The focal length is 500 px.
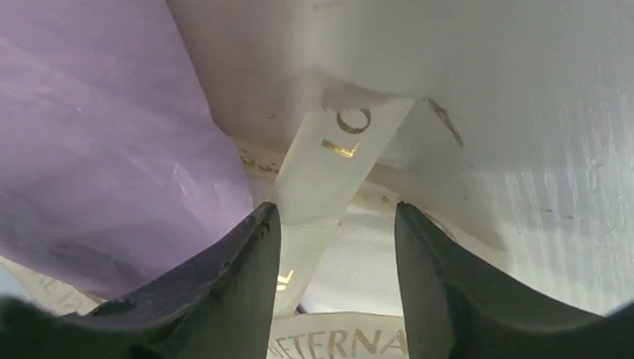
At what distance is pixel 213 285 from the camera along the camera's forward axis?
0.086 metres

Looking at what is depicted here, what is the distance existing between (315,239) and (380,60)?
67 mm

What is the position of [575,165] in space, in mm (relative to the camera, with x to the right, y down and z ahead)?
(59, -3, 111)

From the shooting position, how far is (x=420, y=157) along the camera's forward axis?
0.448 ft

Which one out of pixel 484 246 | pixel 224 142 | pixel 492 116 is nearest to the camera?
pixel 492 116

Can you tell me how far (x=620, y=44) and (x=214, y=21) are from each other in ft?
0.341

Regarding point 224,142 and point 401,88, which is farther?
point 224,142

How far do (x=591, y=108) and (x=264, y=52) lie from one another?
85mm

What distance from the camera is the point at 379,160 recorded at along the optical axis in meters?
0.147

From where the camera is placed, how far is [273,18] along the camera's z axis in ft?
0.423

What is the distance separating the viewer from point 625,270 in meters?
0.127

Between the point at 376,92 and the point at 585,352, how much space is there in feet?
0.312

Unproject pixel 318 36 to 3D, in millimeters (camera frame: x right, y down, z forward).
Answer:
(1, -37, 125)

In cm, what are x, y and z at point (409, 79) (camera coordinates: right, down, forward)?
(2.3, -2.5, 11.9)

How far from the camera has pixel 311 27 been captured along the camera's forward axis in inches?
4.87

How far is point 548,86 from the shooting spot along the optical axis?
0.100 metres

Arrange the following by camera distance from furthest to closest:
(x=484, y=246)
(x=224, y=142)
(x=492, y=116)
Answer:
1. (x=224, y=142)
2. (x=484, y=246)
3. (x=492, y=116)

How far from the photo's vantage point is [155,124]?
0.557 feet

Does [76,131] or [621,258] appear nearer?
[621,258]

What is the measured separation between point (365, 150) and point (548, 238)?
0.055 meters

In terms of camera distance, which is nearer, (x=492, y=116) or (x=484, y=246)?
(x=492, y=116)

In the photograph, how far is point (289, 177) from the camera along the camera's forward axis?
14.9 centimetres

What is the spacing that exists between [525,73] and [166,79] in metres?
0.112
